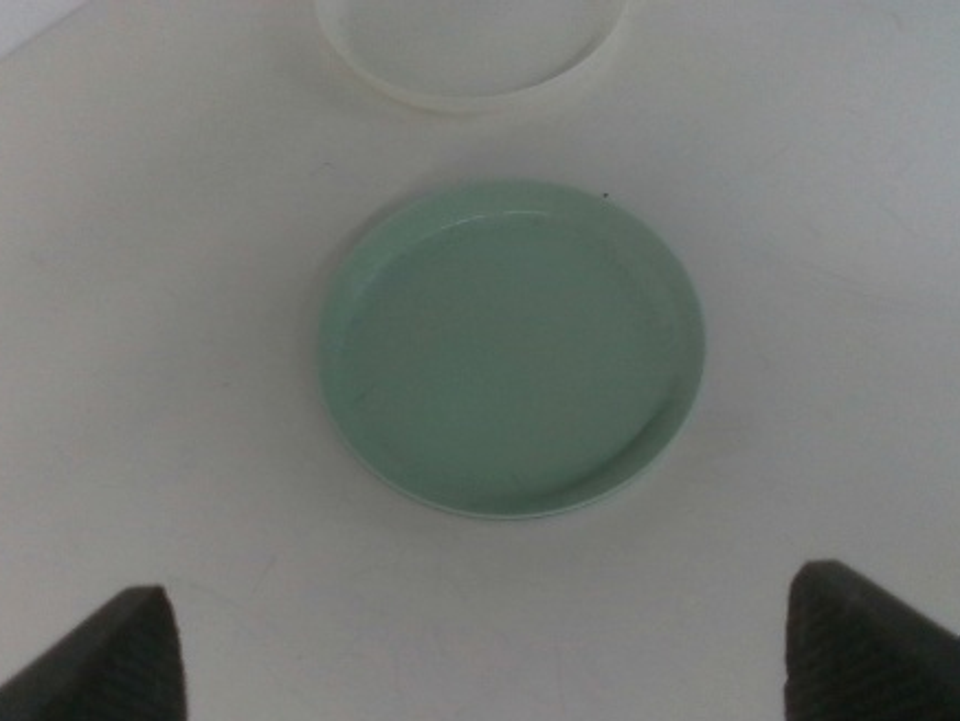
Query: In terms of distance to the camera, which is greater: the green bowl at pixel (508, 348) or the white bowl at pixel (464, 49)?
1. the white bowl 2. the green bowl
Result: 1.
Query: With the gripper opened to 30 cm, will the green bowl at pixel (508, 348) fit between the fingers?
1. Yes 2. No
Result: 1.
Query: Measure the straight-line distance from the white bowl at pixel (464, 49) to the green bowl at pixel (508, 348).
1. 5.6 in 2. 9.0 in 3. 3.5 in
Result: 2.
